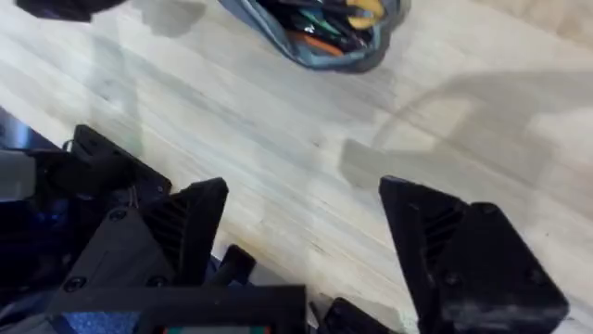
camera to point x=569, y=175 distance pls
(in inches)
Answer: 13 in
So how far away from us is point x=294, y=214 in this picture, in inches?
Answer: 18 in
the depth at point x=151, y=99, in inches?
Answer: 20 in
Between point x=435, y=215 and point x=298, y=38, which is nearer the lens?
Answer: point x=435, y=215
